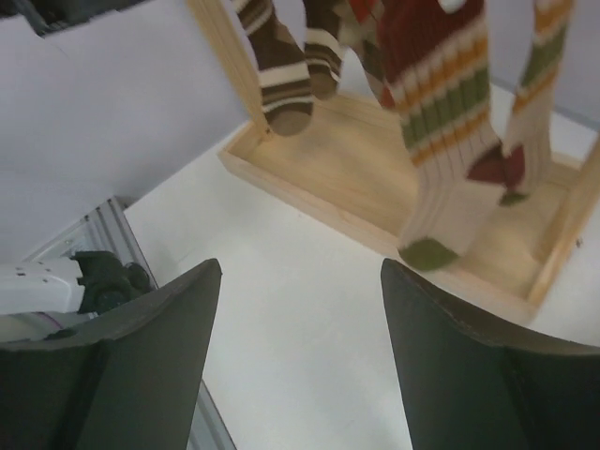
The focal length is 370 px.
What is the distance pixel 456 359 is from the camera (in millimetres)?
78

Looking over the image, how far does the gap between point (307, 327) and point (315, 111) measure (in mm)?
440

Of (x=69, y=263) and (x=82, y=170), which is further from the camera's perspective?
(x=82, y=170)

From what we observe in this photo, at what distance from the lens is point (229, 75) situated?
587 mm

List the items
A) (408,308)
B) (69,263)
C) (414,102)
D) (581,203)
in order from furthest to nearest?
1. (69,263)
2. (581,203)
3. (414,102)
4. (408,308)

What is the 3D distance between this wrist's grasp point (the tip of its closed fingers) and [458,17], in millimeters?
148

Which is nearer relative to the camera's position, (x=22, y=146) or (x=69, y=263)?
(x=69, y=263)

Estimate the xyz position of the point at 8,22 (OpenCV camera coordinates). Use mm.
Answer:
(-420, -283, 509)

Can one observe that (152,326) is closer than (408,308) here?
Yes

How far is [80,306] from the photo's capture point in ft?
1.555

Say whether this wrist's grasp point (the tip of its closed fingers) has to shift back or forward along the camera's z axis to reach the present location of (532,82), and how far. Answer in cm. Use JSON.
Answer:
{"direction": "forward", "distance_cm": 8.6}

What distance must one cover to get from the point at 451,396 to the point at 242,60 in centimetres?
60.0

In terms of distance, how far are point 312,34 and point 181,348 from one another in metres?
0.500

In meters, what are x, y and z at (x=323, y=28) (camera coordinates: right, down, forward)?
(0.023, -0.263, 0.488)

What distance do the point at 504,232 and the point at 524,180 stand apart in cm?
23.8

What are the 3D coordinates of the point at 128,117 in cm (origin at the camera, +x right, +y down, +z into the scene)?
(-34.0, -20.4, 69.1)

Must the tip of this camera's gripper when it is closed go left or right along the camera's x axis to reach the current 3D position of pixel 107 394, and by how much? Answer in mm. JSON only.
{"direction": "left", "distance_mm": 35}

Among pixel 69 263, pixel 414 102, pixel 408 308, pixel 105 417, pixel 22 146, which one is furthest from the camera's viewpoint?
pixel 22 146

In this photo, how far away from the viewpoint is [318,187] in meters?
0.644

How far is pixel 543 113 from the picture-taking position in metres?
0.275

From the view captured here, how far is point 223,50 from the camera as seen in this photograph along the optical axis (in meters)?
0.551

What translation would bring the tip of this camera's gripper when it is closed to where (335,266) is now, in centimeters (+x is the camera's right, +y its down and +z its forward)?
(4.6, 4.7, 41.4)

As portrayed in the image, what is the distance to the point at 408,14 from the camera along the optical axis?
0.577 ft

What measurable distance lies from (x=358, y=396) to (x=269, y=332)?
0.152m

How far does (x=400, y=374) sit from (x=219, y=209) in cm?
58.8

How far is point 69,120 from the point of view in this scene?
0.633m

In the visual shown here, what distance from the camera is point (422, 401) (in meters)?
0.101
